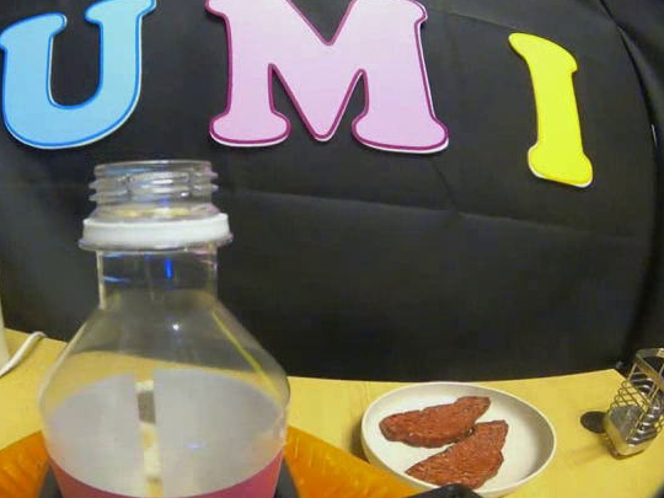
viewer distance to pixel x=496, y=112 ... 55 centimetres
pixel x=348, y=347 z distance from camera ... 56 centimetres
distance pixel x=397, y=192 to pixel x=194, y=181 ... 49 centimetres
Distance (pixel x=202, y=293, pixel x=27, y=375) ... 45 centimetres
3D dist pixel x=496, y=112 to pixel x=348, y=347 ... 45 centimetres
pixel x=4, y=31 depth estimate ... 45 centimetres
